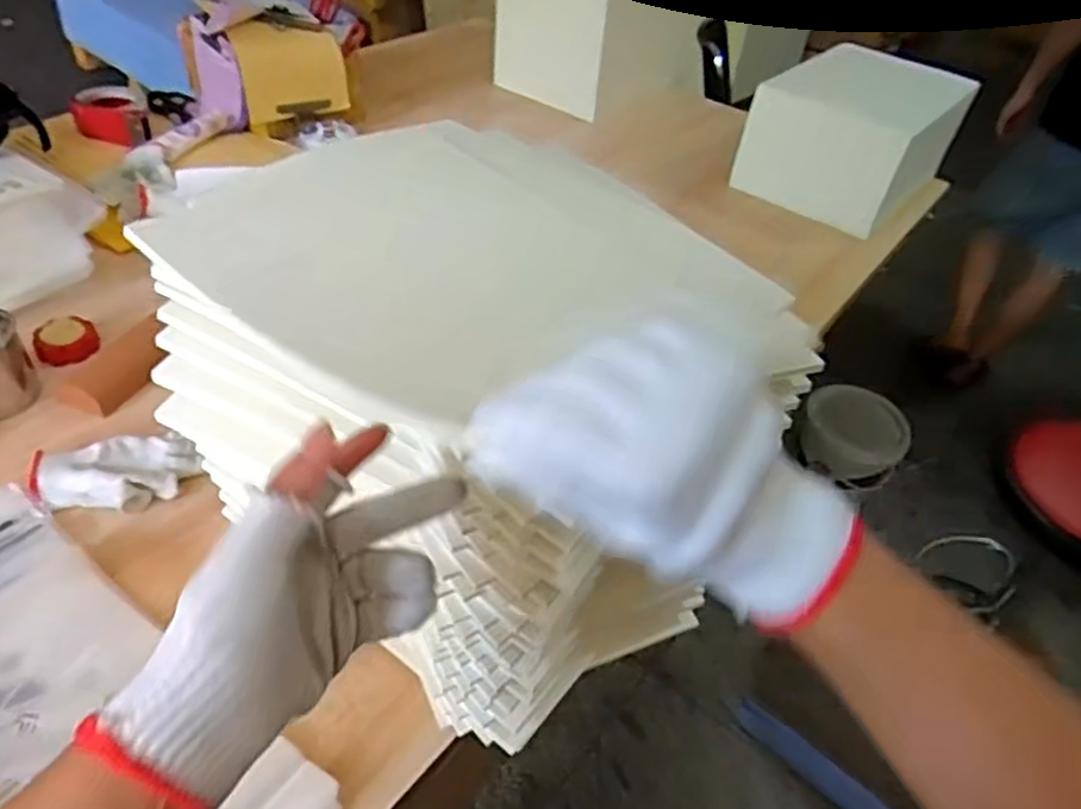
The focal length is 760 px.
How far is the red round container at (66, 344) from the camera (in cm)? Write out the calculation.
Opposite edges: (32, 340), (101, 340)
Actual size ≈ 8.1 cm
Size in pixels = 101 - 32 = 69 px
Depth = focal length × actual size / size in pixels = 760 × 8.1 / 69 = 89.2 cm
